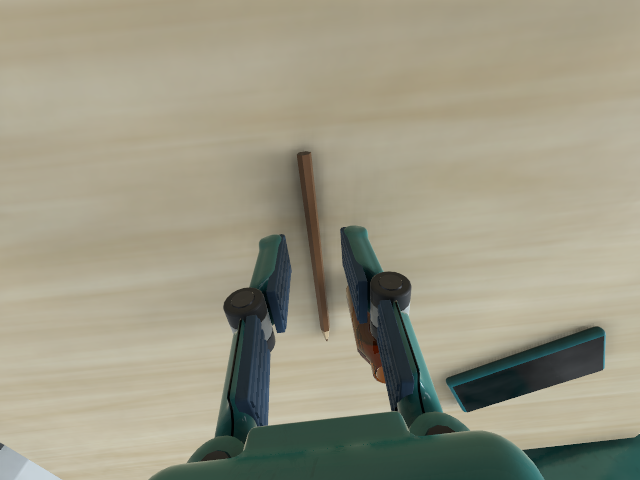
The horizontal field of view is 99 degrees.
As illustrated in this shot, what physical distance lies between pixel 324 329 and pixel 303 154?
0.138m

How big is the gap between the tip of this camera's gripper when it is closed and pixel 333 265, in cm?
6.0

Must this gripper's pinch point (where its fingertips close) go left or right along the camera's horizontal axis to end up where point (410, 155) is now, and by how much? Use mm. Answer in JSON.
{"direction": "right", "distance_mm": 53}

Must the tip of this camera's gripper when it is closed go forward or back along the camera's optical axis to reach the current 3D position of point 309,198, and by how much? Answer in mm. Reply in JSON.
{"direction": "forward", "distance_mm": 21}

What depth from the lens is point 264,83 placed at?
0.432ft

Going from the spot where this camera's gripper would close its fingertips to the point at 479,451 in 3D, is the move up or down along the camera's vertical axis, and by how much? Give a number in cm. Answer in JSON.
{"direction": "down", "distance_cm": 2.2}

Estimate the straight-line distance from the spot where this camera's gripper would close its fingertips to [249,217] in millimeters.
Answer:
60

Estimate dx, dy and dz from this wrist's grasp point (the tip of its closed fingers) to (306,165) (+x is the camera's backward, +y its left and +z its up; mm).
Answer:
(-11, 5, 53)

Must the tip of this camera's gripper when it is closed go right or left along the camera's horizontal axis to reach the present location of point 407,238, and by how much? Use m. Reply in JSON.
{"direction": "right", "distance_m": 0.061}

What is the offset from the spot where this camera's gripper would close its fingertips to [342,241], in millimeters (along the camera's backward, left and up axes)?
(-1, -13, 12)

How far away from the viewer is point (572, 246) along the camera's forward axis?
199mm

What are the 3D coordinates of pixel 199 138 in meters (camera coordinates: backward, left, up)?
(-0.143, 0.063, 0.053)

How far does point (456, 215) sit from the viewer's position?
0.586 feet

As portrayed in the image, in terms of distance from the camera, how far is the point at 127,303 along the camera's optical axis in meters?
0.202

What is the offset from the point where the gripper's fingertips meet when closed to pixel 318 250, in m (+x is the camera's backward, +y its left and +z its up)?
(-0.042, -0.001, 0.006)

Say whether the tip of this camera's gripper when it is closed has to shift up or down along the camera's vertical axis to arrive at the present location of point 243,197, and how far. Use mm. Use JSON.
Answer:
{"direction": "up", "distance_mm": 38}

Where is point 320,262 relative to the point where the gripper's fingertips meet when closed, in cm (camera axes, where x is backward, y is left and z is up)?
(-4.8, -0.2, -0.2)

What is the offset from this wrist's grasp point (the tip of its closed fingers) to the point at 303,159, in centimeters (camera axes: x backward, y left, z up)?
(-0.9, 0.7, 5.5)
